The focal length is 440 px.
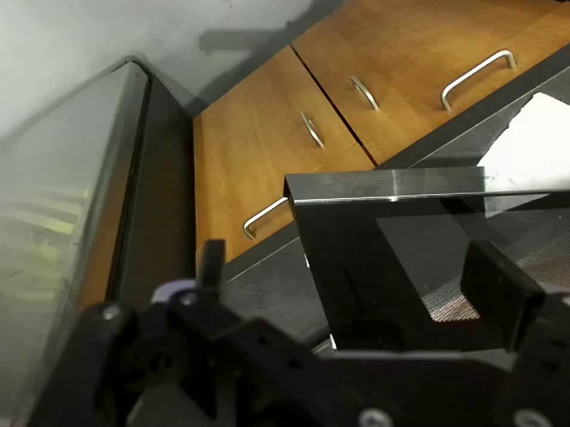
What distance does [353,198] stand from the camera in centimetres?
48.1

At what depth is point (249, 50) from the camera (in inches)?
55.18

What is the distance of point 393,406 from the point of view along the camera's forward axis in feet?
0.24

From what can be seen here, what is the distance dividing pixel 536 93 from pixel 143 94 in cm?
94.2

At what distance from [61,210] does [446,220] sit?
593 millimetres

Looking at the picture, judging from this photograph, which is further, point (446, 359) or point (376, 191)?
point (376, 191)

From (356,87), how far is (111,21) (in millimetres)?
829

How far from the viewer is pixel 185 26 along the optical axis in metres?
1.33

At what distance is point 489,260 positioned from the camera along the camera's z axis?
147 mm

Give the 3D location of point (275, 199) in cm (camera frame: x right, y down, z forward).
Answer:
(-1.7, -2.5, 78.5)

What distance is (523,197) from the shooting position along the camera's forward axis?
20.59 inches

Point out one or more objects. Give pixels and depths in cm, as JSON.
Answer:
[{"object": "door", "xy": [350, 254], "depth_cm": 41.5}]

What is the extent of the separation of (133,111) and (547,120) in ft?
2.77

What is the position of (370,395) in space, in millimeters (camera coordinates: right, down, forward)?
(15, 31, 75)

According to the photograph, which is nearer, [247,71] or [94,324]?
[94,324]

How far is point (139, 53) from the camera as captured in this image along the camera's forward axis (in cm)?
134.5

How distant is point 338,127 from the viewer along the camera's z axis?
821 millimetres

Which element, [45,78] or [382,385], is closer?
[382,385]
